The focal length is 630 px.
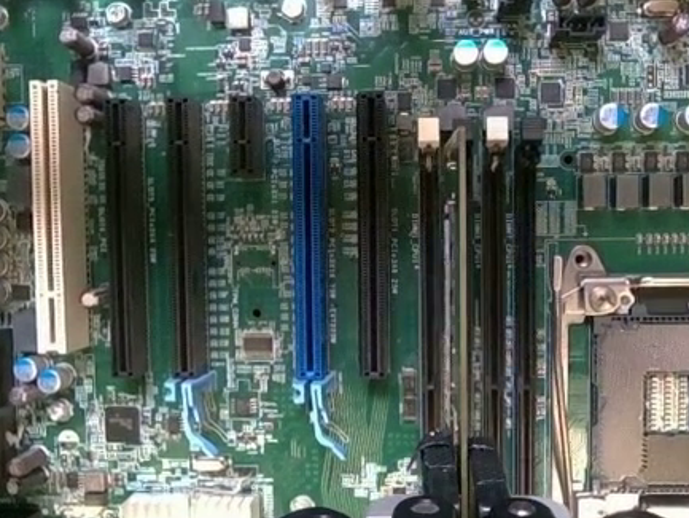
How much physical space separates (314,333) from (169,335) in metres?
0.051

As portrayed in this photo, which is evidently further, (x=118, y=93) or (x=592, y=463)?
(x=118, y=93)

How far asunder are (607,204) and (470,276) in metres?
0.049

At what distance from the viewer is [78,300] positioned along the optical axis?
0.211m

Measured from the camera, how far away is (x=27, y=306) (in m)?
0.222

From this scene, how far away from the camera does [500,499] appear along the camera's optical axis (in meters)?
0.113

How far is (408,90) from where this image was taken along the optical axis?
203mm

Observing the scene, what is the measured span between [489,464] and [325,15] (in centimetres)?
14.9

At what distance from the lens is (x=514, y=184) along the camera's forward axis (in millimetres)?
197

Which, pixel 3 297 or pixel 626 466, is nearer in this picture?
pixel 626 466

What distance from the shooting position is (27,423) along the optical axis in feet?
0.729

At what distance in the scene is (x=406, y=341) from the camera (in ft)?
0.672

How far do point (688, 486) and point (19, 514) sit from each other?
0.223 m

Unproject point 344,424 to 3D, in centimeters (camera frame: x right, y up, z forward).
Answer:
(0.0, -5.5, 20.8)

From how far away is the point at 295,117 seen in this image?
20.0cm

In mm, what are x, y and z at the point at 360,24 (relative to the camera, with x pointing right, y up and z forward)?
(6, 76, 205)
